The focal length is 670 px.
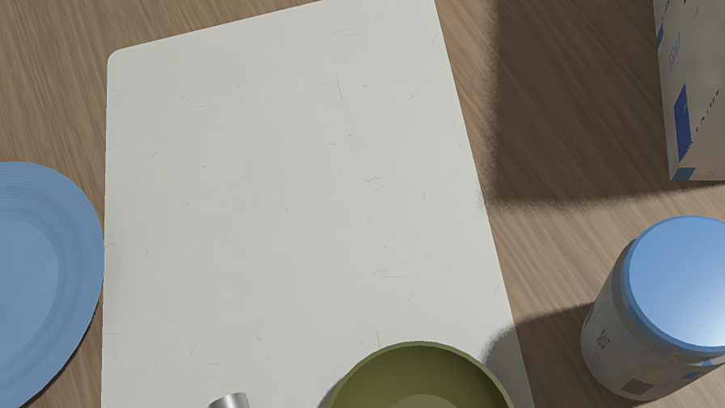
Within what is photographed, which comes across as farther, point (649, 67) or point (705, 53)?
point (649, 67)

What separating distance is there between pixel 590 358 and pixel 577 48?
252mm

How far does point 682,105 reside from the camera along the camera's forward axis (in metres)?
0.446

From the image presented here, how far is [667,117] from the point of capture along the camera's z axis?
1.595 feet

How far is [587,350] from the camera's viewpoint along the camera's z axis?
41.3 centimetres

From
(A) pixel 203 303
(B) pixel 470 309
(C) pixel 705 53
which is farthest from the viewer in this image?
(A) pixel 203 303

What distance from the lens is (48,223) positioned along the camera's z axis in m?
0.546

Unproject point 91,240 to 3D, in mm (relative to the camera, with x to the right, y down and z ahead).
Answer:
(-212, 29, 522)

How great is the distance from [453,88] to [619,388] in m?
0.258

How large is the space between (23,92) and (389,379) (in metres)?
0.435

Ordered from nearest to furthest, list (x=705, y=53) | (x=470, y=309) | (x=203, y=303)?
(x=705, y=53) < (x=470, y=309) < (x=203, y=303)

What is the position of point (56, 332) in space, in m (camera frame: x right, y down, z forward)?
(-0.231, 0.097, 0.502)

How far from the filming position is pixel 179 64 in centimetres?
59.8

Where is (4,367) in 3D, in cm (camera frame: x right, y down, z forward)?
(-27.0, 12.3, 50.3)

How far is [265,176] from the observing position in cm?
53.6

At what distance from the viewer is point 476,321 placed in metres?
0.461

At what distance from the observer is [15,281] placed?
53.4 cm

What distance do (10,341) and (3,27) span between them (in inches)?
12.74

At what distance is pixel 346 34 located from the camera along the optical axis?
1.897 feet

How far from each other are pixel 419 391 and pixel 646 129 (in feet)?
0.836

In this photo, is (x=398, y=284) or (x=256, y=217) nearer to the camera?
(x=398, y=284)

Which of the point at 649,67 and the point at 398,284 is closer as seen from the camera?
the point at 398,284

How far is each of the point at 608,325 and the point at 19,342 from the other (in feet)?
1.398
